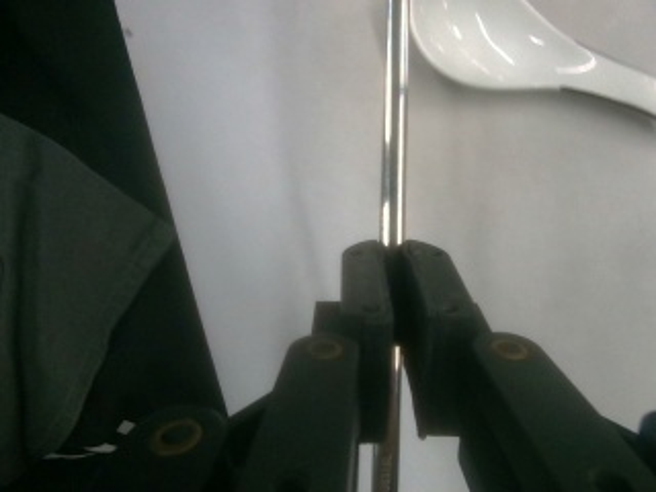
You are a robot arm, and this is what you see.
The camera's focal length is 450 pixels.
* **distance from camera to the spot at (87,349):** 23 centimetres
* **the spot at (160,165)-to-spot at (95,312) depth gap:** 5 centimetres
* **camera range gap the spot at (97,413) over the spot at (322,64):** 7 centimetres
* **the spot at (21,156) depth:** 22 centimetres
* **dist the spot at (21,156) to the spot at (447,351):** 23 centimetres
